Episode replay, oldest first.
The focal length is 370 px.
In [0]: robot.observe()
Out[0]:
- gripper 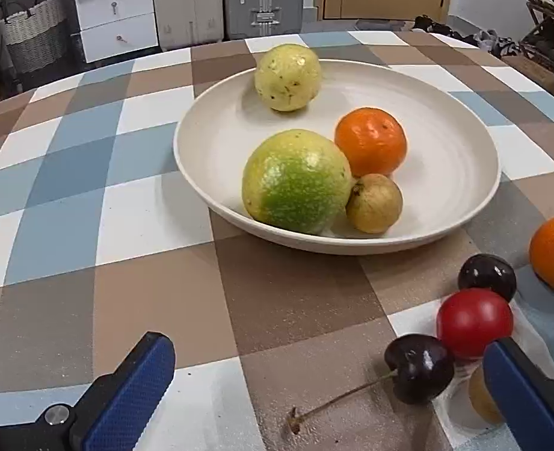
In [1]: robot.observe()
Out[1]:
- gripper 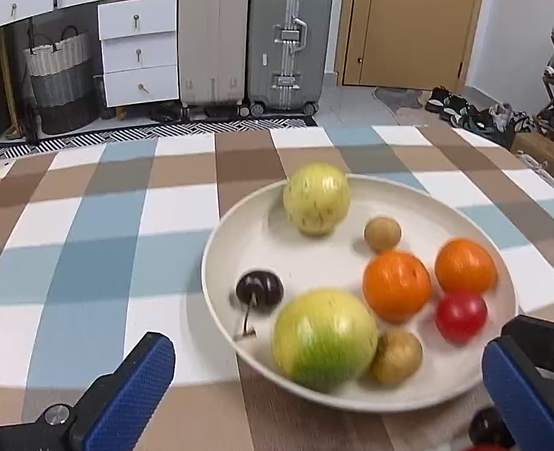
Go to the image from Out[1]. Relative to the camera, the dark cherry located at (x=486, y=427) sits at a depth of 15.8 cm.
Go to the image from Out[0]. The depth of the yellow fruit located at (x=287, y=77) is 27.6 cm.
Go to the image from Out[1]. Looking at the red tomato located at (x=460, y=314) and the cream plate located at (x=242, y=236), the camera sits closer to the red tomato.
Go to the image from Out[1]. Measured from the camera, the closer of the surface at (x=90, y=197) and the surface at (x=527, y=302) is the surface at (x=527, y=302).
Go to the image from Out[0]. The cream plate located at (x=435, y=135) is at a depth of 27.9 cm.
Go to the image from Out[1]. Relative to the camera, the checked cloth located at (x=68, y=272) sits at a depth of 28.0 cm.
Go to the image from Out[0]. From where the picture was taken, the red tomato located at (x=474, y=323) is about 14.3 cm away.
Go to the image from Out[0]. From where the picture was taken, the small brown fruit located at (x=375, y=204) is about 19.6 cm away.
